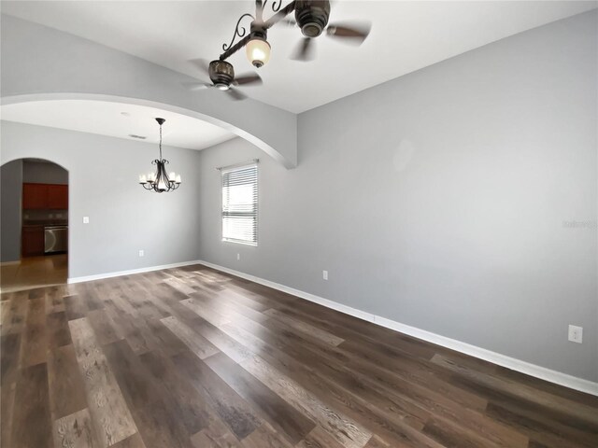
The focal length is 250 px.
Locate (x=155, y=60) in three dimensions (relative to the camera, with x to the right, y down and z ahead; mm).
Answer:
(-1482, -1694, 2545)

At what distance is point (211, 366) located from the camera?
7.19ft

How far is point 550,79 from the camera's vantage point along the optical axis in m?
2.00

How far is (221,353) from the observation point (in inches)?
94.0

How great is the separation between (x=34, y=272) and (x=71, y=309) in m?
3.41

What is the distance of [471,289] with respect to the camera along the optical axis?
2391 mm

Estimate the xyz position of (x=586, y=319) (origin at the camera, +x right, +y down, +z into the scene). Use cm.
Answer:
(221, 74, 189)

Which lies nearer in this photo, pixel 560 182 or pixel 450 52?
pixel 560 182

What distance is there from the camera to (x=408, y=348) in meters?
2.51

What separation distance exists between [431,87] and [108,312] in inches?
190

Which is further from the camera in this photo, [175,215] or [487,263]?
[175,215]

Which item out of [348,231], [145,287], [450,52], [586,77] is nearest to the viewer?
[586,77]

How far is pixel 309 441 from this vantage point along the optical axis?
57.9 inches

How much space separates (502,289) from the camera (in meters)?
2.23

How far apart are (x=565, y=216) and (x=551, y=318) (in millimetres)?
846

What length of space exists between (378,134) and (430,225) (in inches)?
48.8

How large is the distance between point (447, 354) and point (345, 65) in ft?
10.2

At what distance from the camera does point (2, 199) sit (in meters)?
6.25

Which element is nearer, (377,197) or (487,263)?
(487,263)

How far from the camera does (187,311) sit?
11.1 feet

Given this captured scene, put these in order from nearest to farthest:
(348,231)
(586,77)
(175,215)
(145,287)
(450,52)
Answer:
(586,77)
(450,52)
(348,231)
(145,287)
(175,215)

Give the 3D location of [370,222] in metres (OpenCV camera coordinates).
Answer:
(0.91, -0.02, 3.12)

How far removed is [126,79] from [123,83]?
0.05 meters
